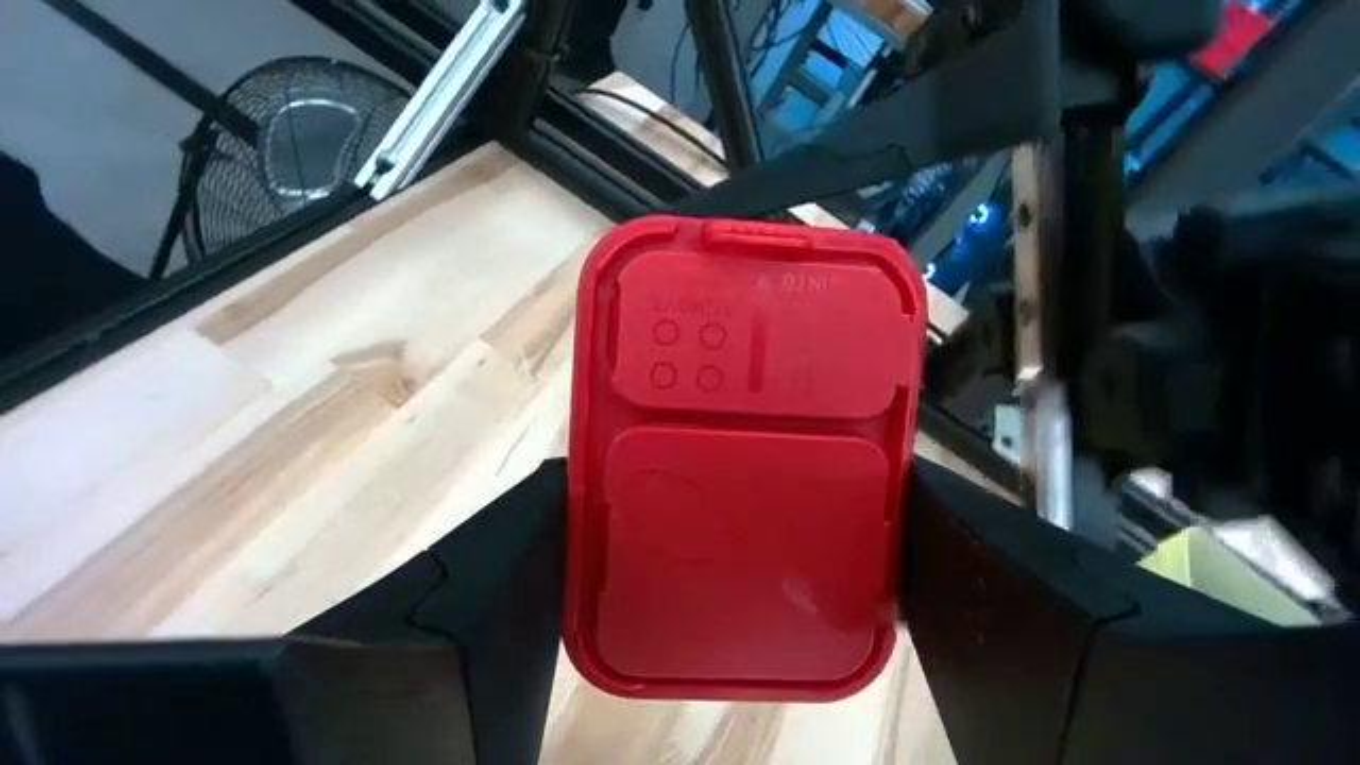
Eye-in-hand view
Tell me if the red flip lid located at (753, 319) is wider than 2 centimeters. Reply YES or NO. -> YES
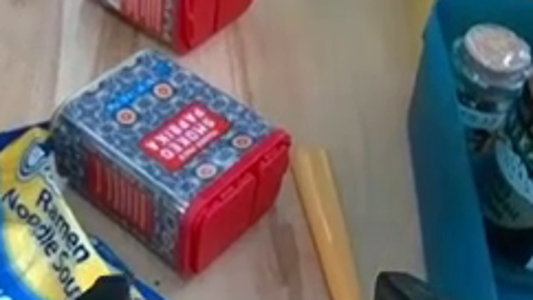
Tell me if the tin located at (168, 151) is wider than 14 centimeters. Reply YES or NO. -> NO
